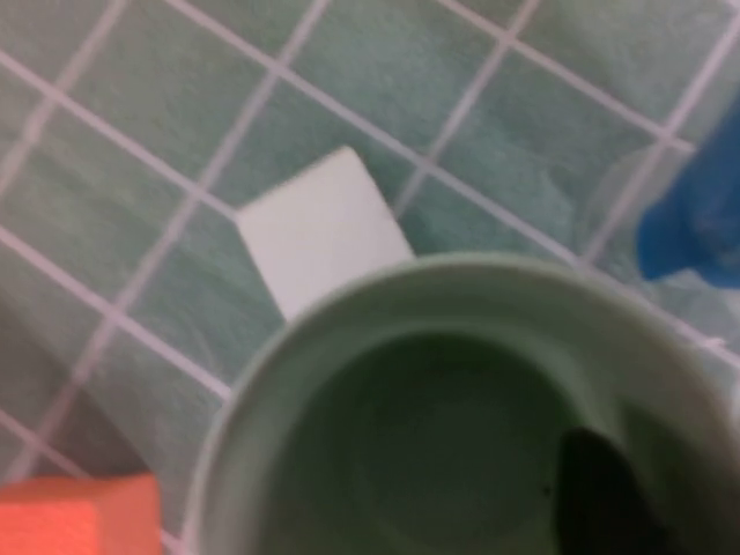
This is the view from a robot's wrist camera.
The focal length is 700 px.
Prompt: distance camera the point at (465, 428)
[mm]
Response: 159 mm

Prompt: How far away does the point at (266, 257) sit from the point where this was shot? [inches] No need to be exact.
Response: 7 in

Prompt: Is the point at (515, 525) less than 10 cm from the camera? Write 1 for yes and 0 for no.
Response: 0

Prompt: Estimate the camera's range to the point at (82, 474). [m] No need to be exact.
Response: 0.20 m

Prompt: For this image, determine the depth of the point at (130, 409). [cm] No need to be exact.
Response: 20 cm

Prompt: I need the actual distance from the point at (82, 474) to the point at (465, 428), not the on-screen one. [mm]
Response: 113 mm

